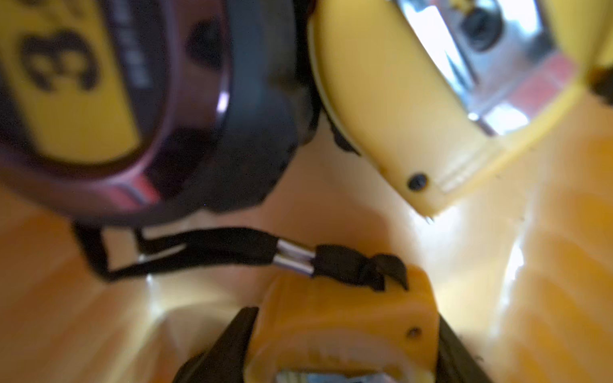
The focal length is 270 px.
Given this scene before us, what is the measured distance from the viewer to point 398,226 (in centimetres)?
8.8

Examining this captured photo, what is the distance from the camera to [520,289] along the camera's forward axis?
0.314 ft

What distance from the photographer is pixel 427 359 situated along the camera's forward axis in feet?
0.24

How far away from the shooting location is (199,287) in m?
0.10

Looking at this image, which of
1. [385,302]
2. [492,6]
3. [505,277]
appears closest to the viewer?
[492,6]

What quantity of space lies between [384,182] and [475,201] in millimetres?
31

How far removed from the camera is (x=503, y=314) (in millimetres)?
103

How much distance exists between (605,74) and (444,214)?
5.1 centimetres

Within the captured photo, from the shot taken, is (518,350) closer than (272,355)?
No

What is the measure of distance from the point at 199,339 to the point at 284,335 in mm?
60

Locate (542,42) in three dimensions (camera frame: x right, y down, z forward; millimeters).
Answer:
(42, -25, 42)

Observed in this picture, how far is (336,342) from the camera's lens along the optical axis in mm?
74

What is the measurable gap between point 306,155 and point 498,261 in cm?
7.8

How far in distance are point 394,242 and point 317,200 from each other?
0.099ft

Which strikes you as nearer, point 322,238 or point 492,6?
point 492,6

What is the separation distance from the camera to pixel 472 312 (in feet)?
0.34

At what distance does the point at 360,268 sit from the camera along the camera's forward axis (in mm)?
82

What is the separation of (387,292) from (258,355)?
0.04 meters

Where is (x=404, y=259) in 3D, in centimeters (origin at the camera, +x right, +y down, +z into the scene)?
(3.5, 2.2, 9.4)

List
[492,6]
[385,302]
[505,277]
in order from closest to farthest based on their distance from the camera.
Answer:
[492,6] < [385,302] < [505,277]

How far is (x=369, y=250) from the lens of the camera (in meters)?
0.09

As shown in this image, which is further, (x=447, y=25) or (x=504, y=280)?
(x=504, y=280)

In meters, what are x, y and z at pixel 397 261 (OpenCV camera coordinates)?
(0.029, 0.020, 0.083)
